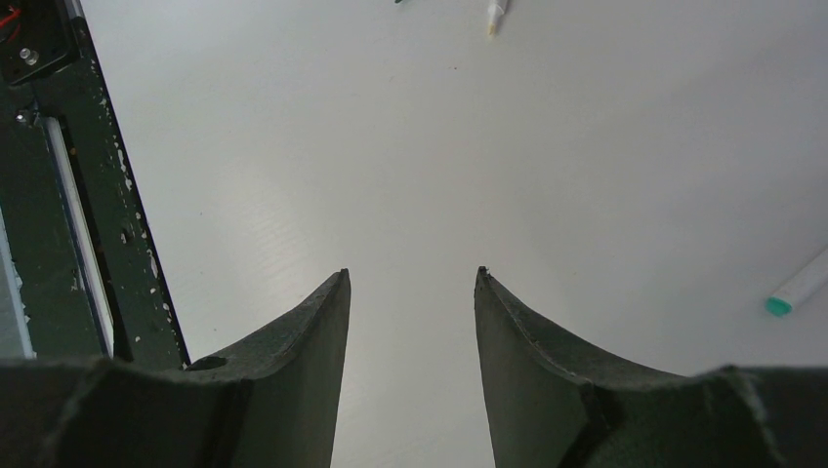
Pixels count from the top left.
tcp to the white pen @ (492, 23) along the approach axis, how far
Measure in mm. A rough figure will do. ~243 millimetres
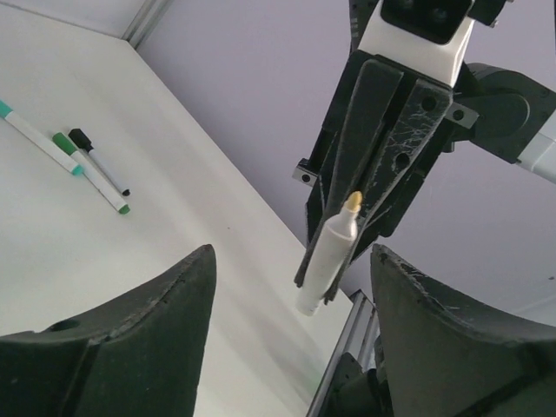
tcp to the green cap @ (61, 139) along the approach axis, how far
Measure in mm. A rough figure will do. ~258 millimetres
